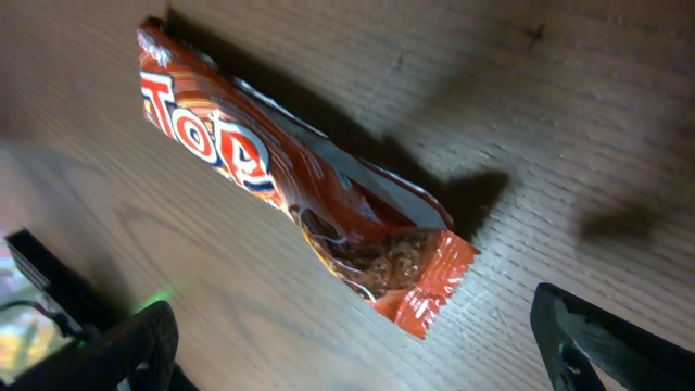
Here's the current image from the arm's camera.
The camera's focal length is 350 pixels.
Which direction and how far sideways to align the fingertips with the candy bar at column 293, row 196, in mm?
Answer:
Left by 17mm.
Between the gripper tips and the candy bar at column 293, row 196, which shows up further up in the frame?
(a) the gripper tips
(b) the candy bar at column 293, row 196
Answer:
b
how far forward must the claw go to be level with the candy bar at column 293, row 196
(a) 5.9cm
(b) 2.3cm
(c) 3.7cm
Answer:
c
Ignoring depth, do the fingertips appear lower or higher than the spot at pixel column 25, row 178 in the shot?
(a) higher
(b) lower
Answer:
b
